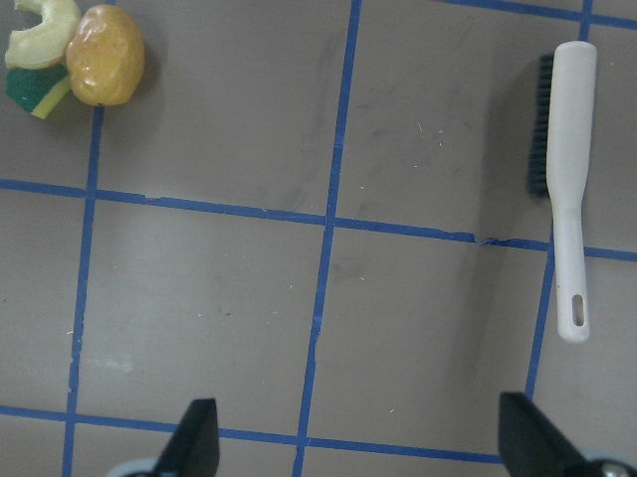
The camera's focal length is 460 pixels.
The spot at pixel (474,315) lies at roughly 0.49 m from the camera.
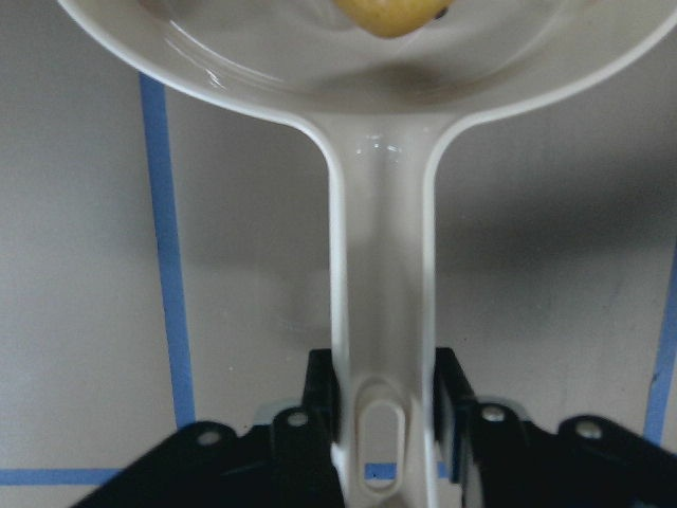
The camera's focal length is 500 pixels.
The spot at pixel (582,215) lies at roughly 0.22 m from the camera.
